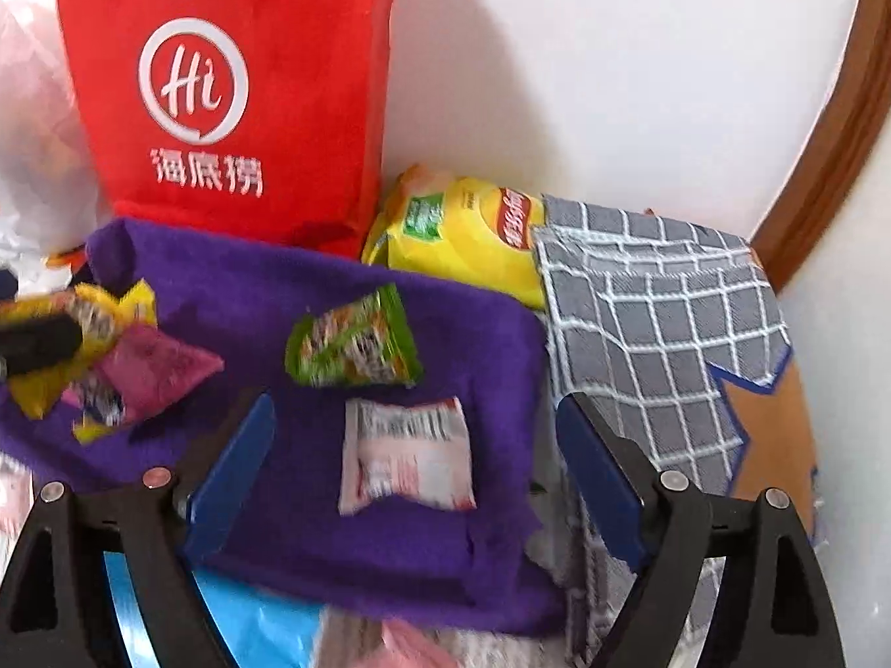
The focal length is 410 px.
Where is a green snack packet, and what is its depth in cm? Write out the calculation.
Pixel: (361, 342)
Opposite edges: (286, 369), (409, 331)
Span in the image = √((409 − 286)² + (369 − 331)²) = 129 px
Actual span ≈ 7.5 cm
Depth = focal length × actual span ÷ span in the image = 410 × 7.5 ÷ 129 = 23.8 cm
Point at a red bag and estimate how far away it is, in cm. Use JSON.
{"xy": [226, 22], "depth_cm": 16.2}
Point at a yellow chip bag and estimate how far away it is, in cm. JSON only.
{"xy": [463, 229], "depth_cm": 29.8}
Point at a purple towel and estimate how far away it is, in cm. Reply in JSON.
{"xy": [233, 298], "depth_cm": 27.7}
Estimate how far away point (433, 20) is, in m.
0.27
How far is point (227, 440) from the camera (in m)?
0.08
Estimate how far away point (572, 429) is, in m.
0.10
